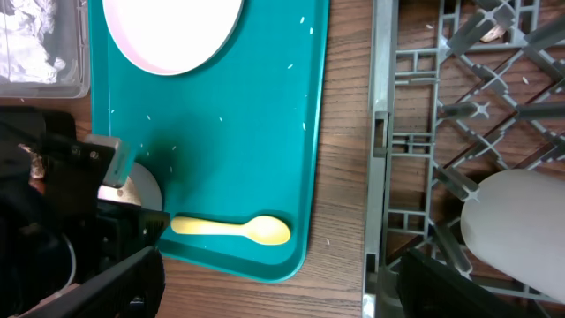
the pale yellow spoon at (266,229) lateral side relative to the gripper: left
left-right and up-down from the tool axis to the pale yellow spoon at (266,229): left by 1.6 cm and down by 13.0 cm
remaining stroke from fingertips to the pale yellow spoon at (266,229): 18.1 cm
